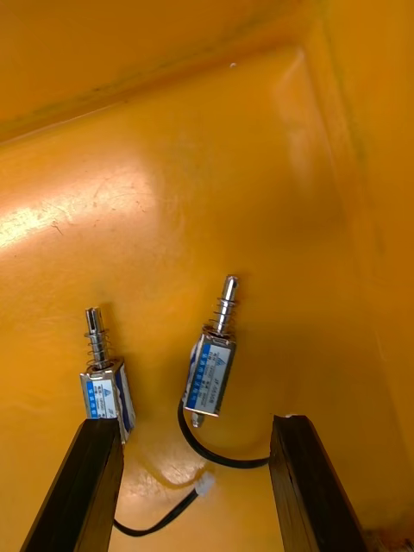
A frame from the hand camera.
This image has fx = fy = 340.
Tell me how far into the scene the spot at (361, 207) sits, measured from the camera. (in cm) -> 12.5 cm
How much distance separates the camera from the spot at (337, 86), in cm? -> 11.4 cm
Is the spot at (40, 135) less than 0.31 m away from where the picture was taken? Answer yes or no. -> Yes
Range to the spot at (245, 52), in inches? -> 4.7 in
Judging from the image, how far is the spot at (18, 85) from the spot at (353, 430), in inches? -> 7.2 in
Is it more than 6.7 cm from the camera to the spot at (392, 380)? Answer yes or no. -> Yes
